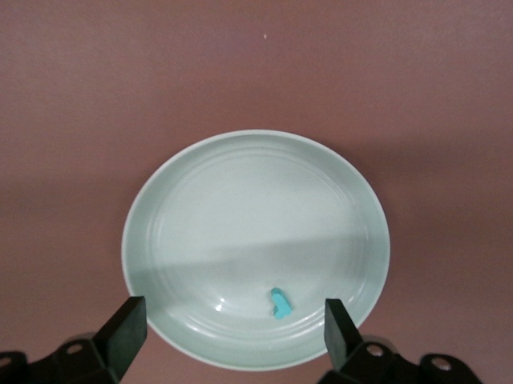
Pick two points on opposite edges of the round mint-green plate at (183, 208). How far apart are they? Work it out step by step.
Real span ≈ 19.7 cm
Edge pixels: (121, 250), (389, 250)
Span in the image = 389 - 121 = 268 px
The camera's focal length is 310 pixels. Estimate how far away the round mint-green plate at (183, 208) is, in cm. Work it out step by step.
Distance = focal length * real span / span in the image = 310 * 19.7 / 268 = 22.8 cm
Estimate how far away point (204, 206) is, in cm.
23.9
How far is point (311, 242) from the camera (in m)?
0.249
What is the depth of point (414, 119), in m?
0.227
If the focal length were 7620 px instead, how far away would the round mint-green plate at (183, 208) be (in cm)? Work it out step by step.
Distance = focal length * real span / span in the image = 7620 * 19.7 / 268 = 560.1 cm
